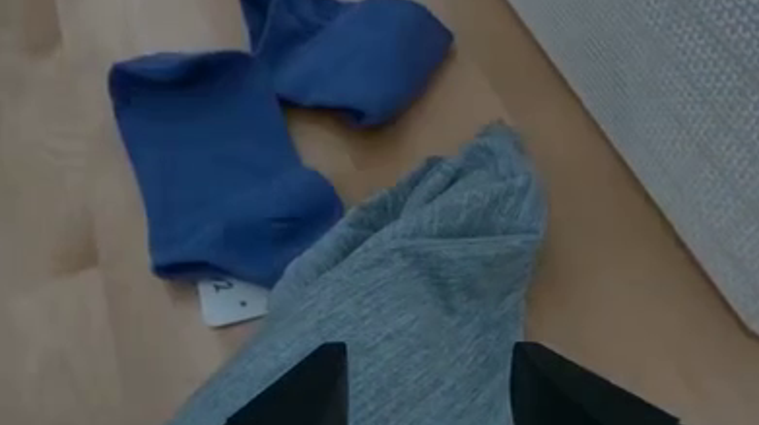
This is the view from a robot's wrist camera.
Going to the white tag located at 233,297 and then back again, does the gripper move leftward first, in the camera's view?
yes
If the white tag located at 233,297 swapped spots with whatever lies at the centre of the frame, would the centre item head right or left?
left
